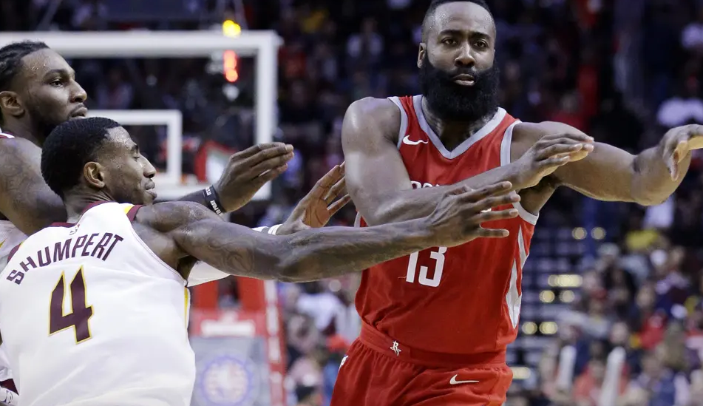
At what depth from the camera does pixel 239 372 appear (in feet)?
71.1

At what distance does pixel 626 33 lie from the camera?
3648cm

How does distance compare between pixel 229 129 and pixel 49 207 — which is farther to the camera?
pixel 229 129

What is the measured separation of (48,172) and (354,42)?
2884cm

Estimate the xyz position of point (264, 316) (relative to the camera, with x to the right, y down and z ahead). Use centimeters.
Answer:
(-84, 109, 2207)

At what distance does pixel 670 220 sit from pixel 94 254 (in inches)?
932

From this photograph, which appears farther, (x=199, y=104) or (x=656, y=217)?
(x=656, y=217)

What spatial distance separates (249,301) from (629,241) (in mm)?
8678

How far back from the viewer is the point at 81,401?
7.02 m

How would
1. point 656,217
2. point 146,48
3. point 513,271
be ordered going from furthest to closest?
point 656,217 > point 146,48 > point 513,271

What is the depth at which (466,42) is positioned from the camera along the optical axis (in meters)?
9.67

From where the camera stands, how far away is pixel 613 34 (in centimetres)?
3680

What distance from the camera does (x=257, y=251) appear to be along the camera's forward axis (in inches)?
295

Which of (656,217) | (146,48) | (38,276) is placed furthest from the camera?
(656,217)

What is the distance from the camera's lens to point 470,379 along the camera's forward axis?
9268mm

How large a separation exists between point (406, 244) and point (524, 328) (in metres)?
23.4

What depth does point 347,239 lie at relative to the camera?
7.38 meters

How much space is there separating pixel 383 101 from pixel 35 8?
28867 mm

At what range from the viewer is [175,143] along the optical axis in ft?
65.8

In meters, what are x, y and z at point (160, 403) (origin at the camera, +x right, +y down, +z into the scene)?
(-0.59, 0.62, 7.10)

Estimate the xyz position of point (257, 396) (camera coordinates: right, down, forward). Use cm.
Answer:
(-88, 182, 2160)

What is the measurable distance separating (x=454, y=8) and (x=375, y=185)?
3.24 ft
